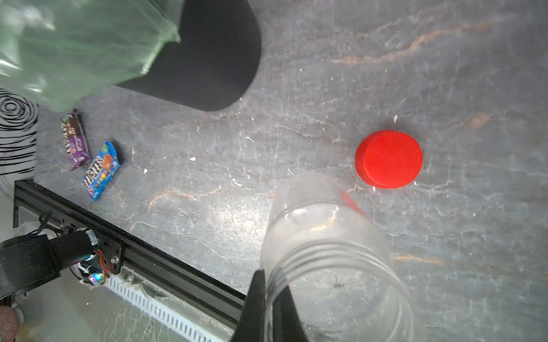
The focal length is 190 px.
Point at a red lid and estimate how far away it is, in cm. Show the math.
Location: (390, 160)
Endpoints: (389, 130), (389, 188)
Size in pixels = 188 - 130 = 58 px
Physical size ≈ 6.6 cm
Distance from the camera = focal length × physical size / size in pixels = 190 × 6.6 / 58 = 21.6 cm
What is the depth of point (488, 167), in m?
0.23
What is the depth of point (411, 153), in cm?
22.3
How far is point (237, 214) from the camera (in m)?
0.33
